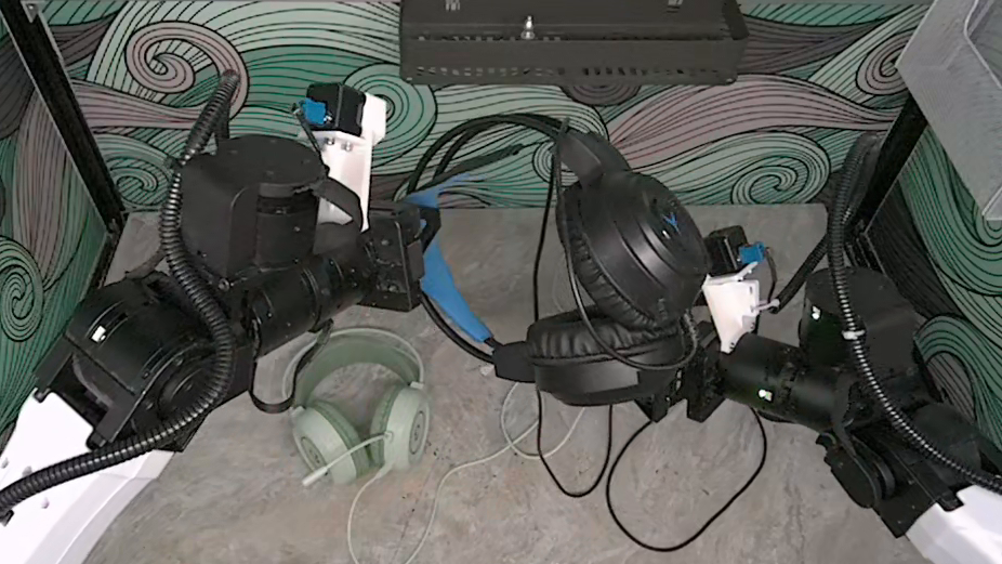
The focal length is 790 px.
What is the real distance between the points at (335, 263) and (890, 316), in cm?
36.2
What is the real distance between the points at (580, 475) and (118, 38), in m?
0.834
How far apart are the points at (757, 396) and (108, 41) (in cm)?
93.3
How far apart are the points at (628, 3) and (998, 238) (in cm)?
55.1
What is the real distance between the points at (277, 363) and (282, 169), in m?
0.674
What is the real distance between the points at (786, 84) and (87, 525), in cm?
107.1
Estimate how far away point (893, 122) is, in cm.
116.4
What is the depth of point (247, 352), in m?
0.416
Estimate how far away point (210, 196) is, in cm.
38.7
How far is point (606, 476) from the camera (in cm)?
95.4
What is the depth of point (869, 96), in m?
1.141
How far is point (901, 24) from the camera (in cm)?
104.8
